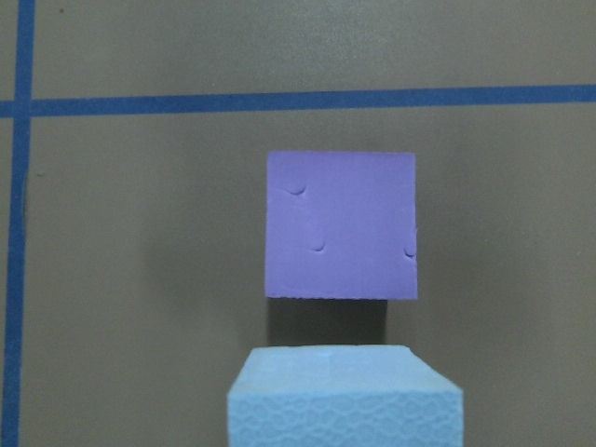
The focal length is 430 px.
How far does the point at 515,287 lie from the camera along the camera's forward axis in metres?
0.230

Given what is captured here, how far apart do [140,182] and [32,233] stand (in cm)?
6.6

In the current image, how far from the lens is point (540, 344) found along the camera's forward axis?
22.8 centimetres

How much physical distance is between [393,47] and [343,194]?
115 millimetres

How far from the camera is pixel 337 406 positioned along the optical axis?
4.51 inches

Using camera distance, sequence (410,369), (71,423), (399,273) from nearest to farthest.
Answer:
(410,369) → (399,273) → (71,423)

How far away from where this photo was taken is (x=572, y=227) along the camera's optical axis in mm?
232

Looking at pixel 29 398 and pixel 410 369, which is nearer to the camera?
pixel 410 369

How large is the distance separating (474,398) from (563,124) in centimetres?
15.6

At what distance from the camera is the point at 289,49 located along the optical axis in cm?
24.2

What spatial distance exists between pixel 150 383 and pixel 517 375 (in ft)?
0.637

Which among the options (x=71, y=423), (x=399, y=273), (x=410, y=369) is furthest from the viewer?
(x=71, y=423)

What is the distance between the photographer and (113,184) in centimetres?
23.9

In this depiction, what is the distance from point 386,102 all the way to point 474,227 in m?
0.084

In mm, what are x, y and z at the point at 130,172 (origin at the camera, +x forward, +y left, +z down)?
(239, 92, -28)

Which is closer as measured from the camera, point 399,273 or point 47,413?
point 399,273

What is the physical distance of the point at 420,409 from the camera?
114mm

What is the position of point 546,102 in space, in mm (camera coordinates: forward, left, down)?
(237, -138, -66)

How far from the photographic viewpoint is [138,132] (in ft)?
0.790

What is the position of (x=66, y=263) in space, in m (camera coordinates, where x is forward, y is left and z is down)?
(0.236, 0.126, 0.022)

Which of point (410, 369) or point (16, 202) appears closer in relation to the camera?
point (410, 369)

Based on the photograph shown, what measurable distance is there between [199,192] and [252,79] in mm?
70

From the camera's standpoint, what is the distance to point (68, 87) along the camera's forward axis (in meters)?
0.244
